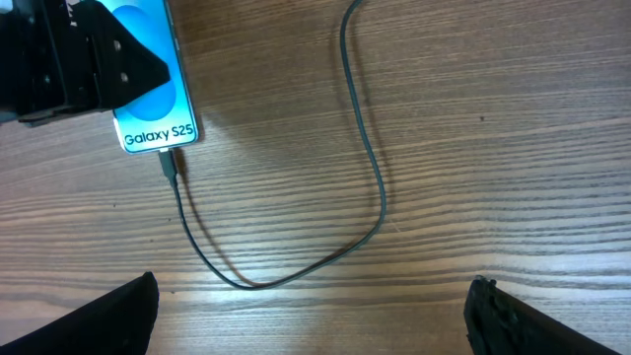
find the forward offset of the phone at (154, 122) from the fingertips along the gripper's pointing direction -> That'd be 20.8 cm.
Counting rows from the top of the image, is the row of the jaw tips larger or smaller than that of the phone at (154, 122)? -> The row number is larger for the jaw tips.
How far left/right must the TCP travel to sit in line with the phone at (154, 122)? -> 14.4 cm left.
